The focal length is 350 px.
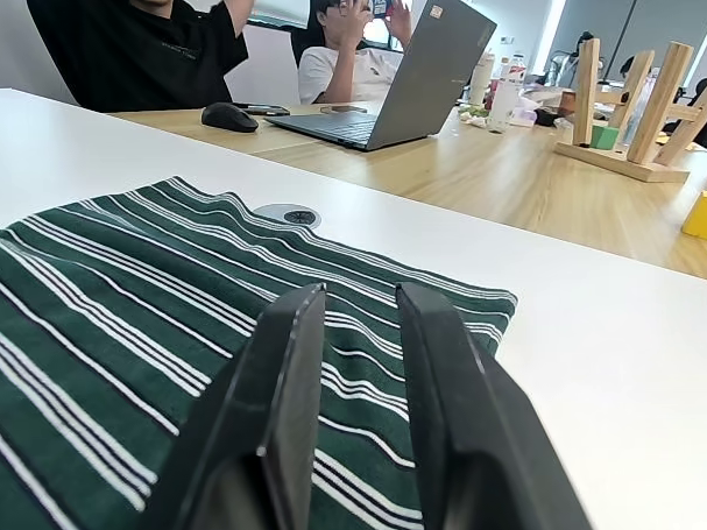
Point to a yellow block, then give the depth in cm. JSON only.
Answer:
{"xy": [702, 216], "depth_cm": 40.1}

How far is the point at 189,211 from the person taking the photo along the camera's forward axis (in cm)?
27.9

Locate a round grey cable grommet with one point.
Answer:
(292,216)

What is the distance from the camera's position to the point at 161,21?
2.907 ft

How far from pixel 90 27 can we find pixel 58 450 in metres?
1.06

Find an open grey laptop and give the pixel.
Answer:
(423, 66)

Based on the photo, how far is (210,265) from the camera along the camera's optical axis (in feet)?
0.70

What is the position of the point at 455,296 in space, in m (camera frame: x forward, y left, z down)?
(0.222, -0.064, 0.020)

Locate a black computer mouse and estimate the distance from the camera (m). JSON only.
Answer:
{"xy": [228, 118], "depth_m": 0.605}

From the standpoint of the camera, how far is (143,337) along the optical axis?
155mm

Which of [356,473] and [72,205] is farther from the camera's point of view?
[72,205]

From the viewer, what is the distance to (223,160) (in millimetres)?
432

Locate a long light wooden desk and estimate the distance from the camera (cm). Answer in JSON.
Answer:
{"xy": [534, 189], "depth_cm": 51.7}

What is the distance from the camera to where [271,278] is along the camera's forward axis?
0.21 meters

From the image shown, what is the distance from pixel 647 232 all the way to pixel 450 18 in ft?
1.32

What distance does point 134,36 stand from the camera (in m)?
0.86

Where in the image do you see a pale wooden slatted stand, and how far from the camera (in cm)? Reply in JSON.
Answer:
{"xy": [656, 107], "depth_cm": 57.8}

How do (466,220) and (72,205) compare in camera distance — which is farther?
(466,220)

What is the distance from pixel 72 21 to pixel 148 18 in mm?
163

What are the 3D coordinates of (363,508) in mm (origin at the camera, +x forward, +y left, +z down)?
(105, -3, 75)

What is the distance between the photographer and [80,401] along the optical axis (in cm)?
12.4

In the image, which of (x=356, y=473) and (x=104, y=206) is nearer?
(x=356, y=473)

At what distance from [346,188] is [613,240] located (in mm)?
281
